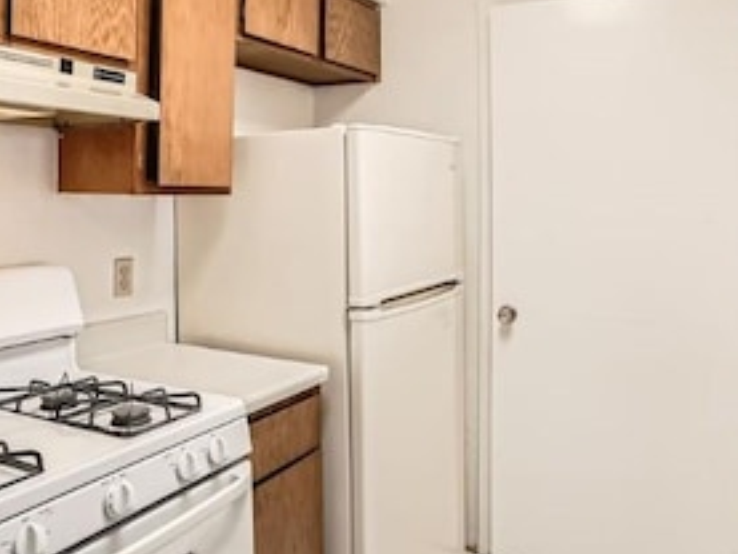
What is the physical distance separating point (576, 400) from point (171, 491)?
1610 millimetres

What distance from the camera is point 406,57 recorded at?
2.80 m

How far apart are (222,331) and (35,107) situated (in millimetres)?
987

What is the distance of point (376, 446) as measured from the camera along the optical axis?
6.85 feet

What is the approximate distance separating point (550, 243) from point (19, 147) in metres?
1.71

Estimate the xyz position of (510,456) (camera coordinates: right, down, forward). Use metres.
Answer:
(0.49, 0.62, 2.76)

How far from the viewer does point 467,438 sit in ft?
9.33

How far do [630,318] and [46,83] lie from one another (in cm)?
193

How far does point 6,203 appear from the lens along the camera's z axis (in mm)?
1751

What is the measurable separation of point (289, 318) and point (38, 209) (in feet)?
2.38

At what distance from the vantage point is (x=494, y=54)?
2.62 m

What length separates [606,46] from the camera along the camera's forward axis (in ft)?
8.03

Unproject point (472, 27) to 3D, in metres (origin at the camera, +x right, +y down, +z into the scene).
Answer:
(0.38, -0.92, 2.67)

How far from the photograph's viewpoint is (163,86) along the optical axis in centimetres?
176

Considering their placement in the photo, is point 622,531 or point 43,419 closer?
point 43,419

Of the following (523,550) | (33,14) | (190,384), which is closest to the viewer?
(33,14)

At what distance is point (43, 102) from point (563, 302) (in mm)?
1834

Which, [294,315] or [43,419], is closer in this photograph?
[43,419]

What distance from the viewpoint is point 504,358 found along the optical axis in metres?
2.72

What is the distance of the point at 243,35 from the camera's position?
81.7 inches

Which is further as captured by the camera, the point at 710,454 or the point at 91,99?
the point at 710,454

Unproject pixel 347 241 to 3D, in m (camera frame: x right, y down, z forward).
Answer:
(-0.06, -0.10, 2.00)

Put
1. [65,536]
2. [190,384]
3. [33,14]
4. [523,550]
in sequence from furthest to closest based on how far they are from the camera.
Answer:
[523,550], [190,384], [33,14], [65,536]
